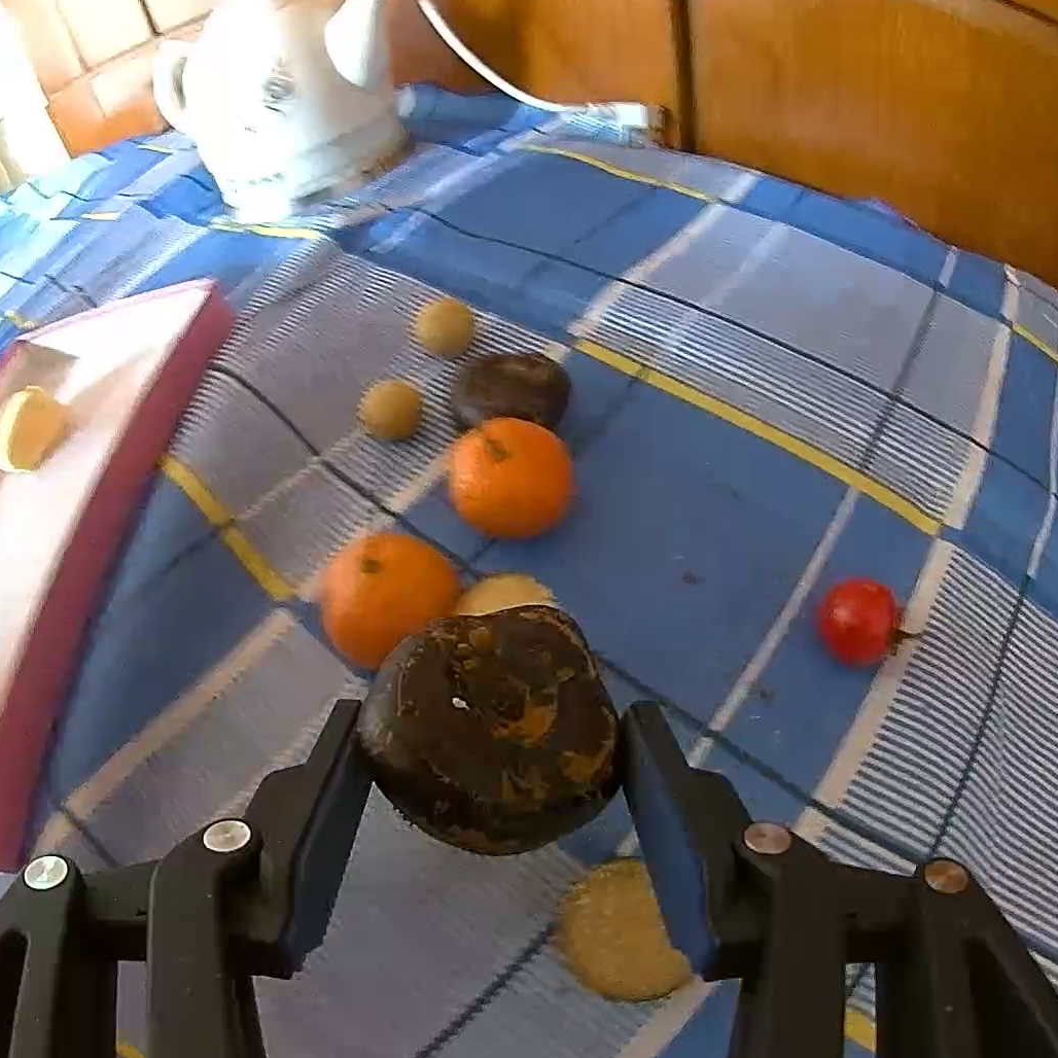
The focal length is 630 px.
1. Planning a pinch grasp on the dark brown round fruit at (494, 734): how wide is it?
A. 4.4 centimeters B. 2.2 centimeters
A.
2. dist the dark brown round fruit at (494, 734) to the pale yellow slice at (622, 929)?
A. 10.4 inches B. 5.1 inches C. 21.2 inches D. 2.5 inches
D.
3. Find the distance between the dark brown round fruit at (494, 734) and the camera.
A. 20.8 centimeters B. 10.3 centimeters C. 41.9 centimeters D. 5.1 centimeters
B.
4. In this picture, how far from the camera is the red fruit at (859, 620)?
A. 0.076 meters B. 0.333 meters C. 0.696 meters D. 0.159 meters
D.
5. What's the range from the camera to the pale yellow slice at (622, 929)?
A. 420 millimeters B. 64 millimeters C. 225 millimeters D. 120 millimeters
D.
